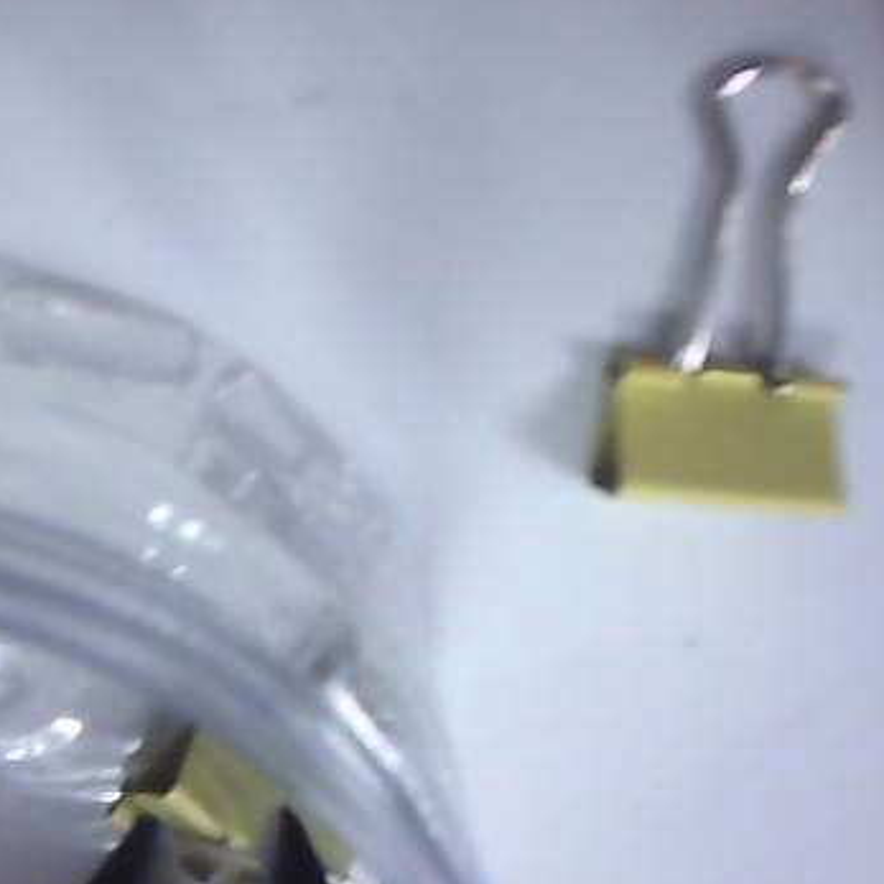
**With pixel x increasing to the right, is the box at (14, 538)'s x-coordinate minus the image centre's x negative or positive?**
negative

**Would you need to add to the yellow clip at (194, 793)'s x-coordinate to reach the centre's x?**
yes

